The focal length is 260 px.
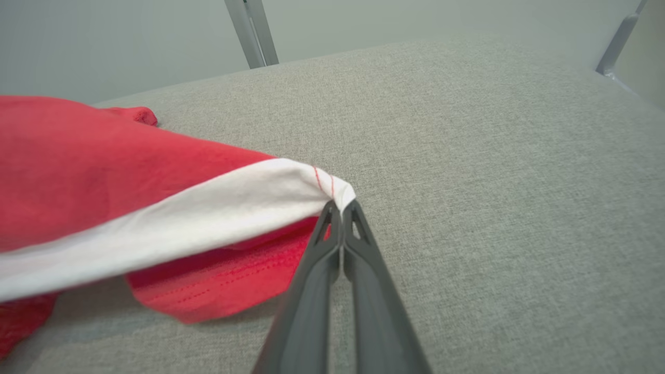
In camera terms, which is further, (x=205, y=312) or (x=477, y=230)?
(x=477, y=230)

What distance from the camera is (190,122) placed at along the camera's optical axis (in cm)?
23.9

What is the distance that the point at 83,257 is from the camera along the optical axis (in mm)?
99

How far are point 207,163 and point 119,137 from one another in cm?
4.0

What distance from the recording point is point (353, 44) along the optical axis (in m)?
0.619

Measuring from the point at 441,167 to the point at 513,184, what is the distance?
0.042 metres

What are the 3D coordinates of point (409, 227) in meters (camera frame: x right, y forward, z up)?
(0.043, 0.143, -0.023)

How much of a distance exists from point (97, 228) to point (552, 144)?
0.263m

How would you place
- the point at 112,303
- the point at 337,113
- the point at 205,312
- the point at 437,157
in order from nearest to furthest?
the point at 205,312, the point at 112,303, the point at 437,157, the point at 337,113

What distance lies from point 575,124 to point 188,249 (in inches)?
10.28

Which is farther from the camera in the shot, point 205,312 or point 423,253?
point 423,253

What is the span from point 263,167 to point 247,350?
0.273ft

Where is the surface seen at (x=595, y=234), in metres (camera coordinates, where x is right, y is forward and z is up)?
(0.138, 0.130, -0.025)

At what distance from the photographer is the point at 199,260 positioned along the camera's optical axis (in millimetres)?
115

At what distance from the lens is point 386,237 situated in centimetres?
14.1

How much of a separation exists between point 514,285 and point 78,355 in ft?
0.700

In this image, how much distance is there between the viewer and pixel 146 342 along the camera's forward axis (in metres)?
0.119

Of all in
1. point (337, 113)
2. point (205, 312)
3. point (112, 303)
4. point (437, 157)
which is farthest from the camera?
point (337, 113)

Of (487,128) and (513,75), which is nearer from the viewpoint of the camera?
(487,128)

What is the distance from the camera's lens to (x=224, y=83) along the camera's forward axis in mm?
305

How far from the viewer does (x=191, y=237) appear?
9.9 cm

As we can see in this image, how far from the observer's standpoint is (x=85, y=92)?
0.610 meters

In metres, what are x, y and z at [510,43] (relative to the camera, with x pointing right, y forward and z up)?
(0.203, 0.287, 0.164)
